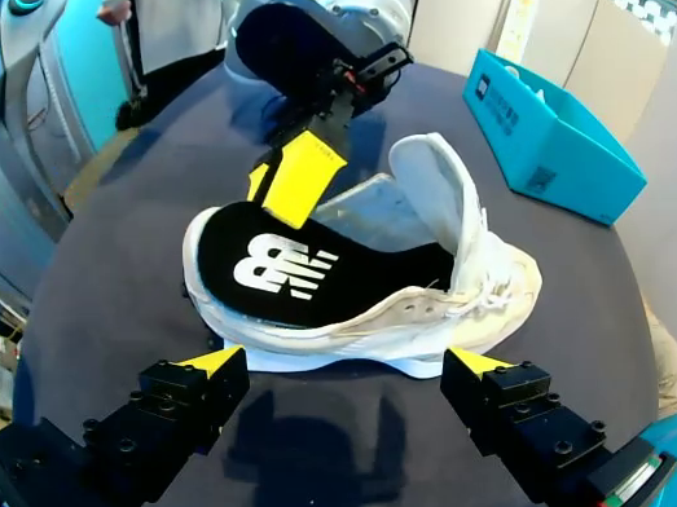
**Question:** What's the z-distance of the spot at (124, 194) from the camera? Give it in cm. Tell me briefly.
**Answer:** The spot at (124, 194) has a depth from the camera of 28.4 cm.

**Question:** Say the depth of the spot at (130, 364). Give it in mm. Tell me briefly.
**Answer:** The spot at (130, 364) has a depth from the camera of 178 mm.

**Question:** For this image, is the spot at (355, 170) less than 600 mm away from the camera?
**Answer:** Yes.

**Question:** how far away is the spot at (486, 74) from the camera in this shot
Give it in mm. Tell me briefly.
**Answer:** The spot at (486, 74) sits 410 mm from the camera.

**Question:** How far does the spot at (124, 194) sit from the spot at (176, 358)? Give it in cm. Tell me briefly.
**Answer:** The spot at (176, 358) and the spot at (124, 194) sit about 25.0 cm from each other.

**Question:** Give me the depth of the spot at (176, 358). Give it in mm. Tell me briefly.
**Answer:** The spot at (176, 358) appears at a camera distance of 189 mm.

